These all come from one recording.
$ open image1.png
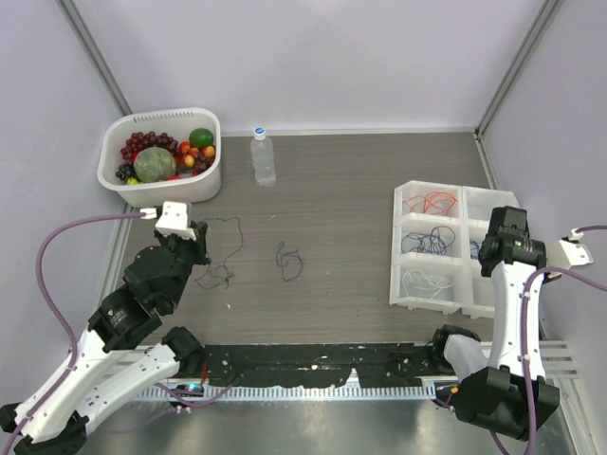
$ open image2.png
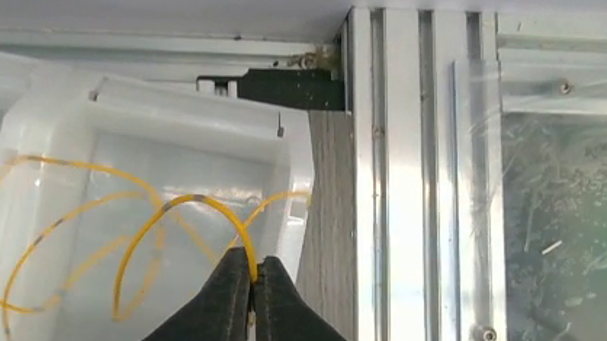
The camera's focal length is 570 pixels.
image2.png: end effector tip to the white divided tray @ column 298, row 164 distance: 10.8 cm.
